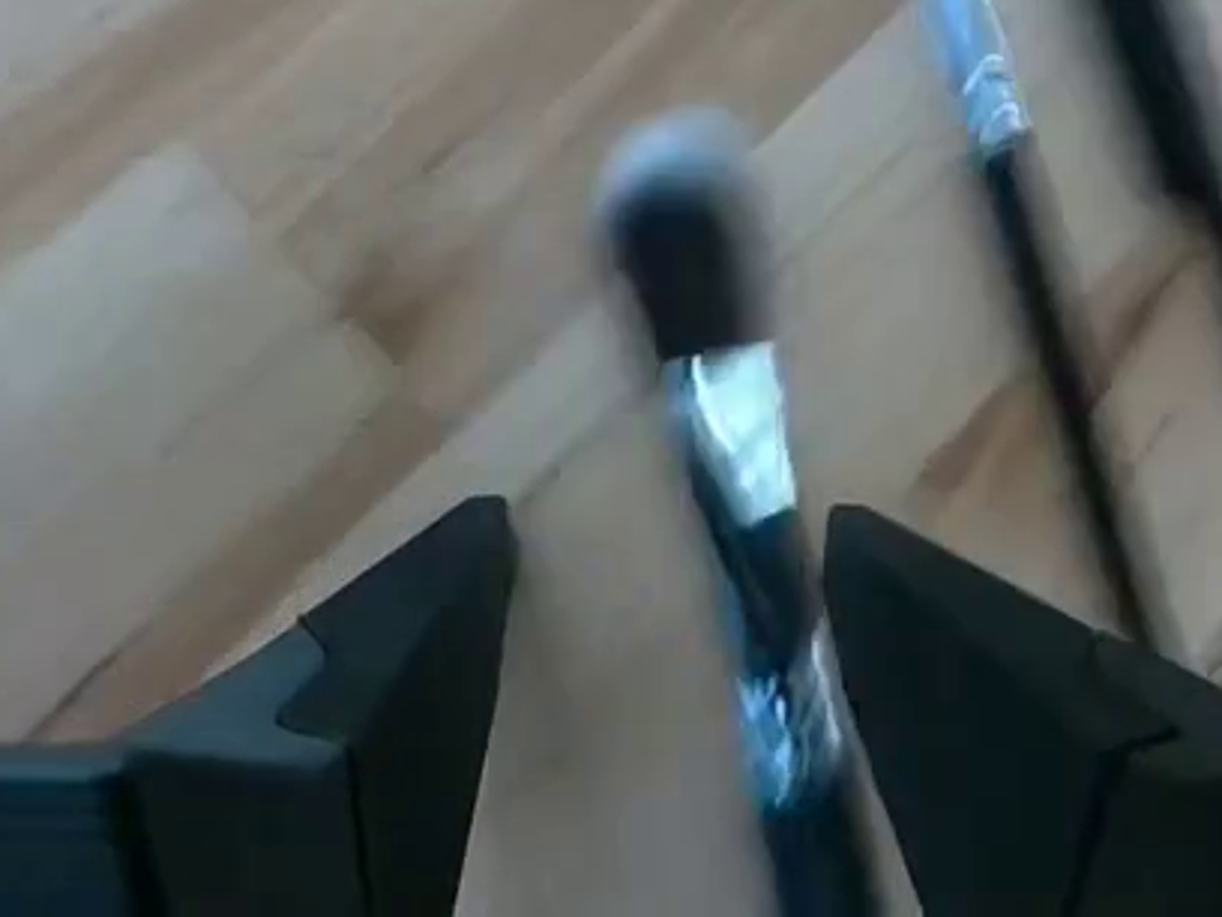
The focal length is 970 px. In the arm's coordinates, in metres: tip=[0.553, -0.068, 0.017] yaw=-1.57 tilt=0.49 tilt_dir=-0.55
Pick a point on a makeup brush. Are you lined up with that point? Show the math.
Makeup brush: at (720, 474)
Where the gripper would land: (680, 556)
Gap right in the picture: about 0.002 m
Gap up in the picture: about 0.009 m
Picture right, in the arm's axes = (cos(yaw), sin(yaw)) = (cos(-1.57), sin(-1.57)) = (0.001, -1.000)
Picture up, in the arm's axes = (-sin(yaw), cos(yaw)) = (1.000, 0.001)
Move = gap right * picture right + gap up * picture up = 0.002 * (0.001, -1.000) + 0.009 * (1.000, 0.001) = (0.009, -0.002) m
Goal = tip + move = (0.553, -0.068) + (0.009, -0.002) = (0.562, -0.070) m
Length of the move = sqrt(0.009^2 + (-0.002)^2) = 0.009 m
Lined up (within 0.02 m)? 0.009 < 0.02, so yes
